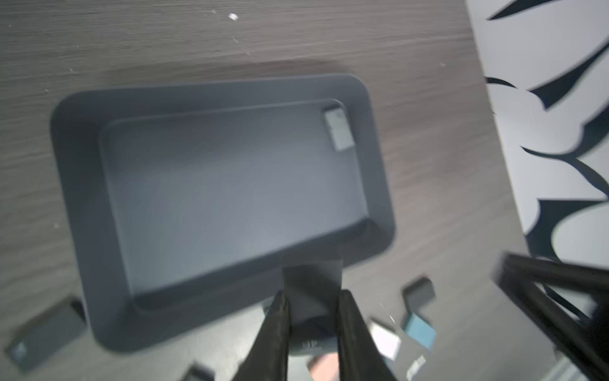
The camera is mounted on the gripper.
**Tell which is farther away: the spot at (423, 42) or the storage box at (77, 198).**
spot at (423, 42)

**What's the range from the camera to the spot at (518, 195)? [centimeters] Leave out the unit.**
42.4

**Which sits closer to the camera, the spot at (465, 79) or the spot at (219, 367), in this frame?**
spot at (219, 367)

**Please estimate how far the storage box at (77, 198) lies from the spot at (219, 367). [centimeters] Leave out the unit.**
18.8

